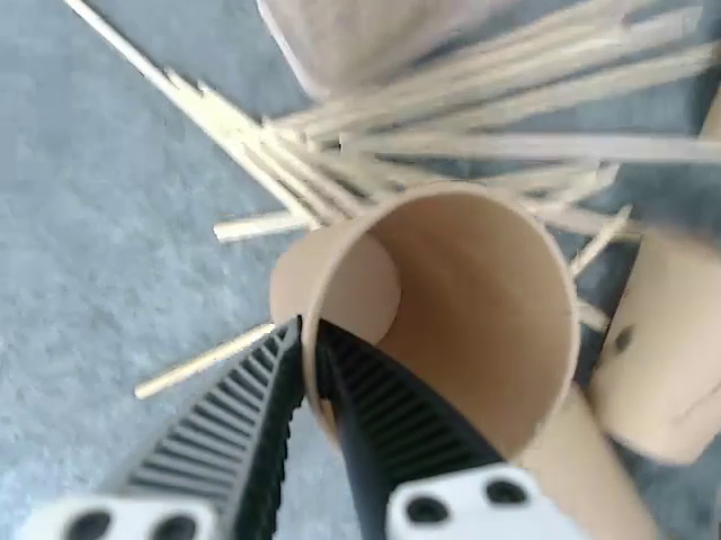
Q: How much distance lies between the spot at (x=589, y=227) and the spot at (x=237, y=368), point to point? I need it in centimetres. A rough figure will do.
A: 19cm
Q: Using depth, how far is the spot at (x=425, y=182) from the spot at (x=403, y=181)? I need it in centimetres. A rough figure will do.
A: 1cm
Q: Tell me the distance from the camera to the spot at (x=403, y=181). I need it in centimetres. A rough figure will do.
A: 24cm
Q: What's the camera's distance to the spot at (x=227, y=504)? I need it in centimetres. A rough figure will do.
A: 8cm
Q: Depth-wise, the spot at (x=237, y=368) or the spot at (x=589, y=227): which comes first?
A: the spot at (x=237, y=368)
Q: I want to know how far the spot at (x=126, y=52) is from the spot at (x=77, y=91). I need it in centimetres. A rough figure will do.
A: 3cm
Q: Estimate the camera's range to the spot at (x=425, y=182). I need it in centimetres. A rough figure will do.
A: 24cm
